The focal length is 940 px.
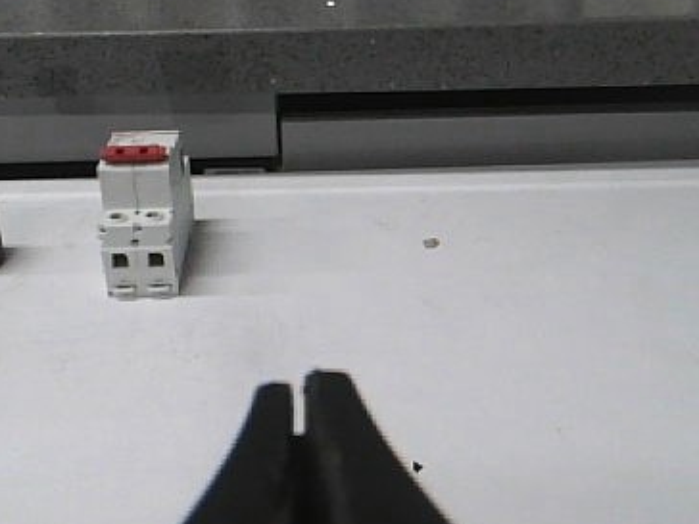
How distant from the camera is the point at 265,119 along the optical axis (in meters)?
0.557

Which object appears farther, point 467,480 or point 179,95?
point 179,95

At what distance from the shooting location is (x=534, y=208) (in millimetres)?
544

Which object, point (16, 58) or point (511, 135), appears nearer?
point (16, 58)

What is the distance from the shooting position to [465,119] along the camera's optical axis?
57.3 centimetres

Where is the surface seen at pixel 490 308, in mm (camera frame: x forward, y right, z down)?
(461, 67, 22)

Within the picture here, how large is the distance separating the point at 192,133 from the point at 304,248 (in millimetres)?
113

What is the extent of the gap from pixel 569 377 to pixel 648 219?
153 millimetres

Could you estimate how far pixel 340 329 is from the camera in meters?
0.446

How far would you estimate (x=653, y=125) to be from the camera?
1.906ft

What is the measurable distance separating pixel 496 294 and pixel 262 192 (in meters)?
0.163

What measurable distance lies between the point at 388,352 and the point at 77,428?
0.139 meters

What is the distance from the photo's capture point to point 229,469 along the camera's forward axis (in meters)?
0.092

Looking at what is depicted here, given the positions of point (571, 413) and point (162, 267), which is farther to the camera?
point (162, 267)

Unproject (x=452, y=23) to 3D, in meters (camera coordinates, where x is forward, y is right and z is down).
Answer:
(0.528, 0.058, -0.134)

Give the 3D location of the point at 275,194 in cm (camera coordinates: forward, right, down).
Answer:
(56.1, -4.4, -4.0)

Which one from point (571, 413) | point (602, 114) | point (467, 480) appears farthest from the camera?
point (602, 114)

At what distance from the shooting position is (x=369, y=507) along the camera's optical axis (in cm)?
8.4

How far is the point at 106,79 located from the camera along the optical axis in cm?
53.2

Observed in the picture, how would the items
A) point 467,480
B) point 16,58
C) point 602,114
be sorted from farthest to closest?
1. point 602,114
2. point 16,58
3. point 467,480

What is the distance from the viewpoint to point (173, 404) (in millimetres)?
402

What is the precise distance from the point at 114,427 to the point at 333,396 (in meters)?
0.300

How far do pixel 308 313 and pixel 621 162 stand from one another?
0.247 meters
